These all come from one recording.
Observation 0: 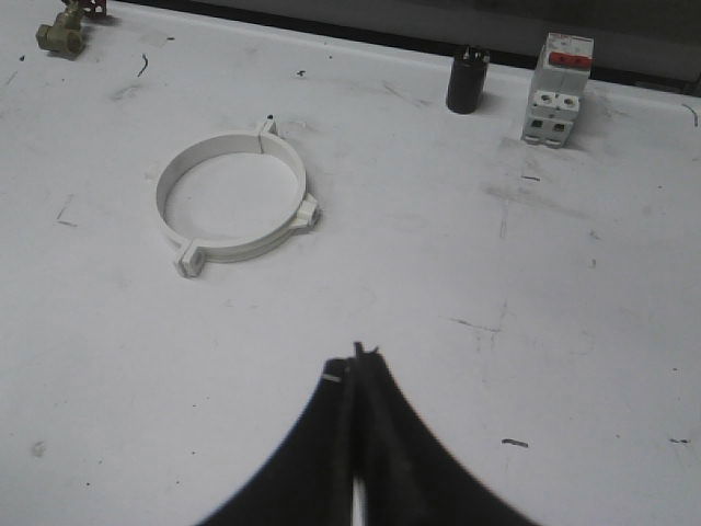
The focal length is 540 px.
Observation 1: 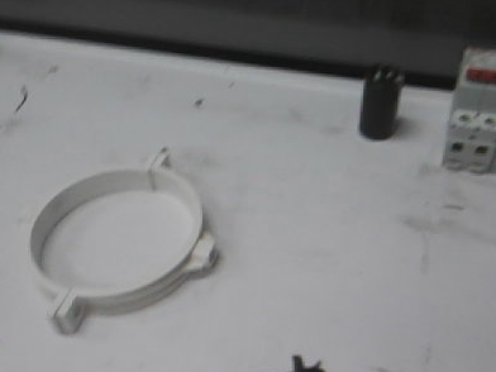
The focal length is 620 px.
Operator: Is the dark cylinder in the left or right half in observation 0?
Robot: right
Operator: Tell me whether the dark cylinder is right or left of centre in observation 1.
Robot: right
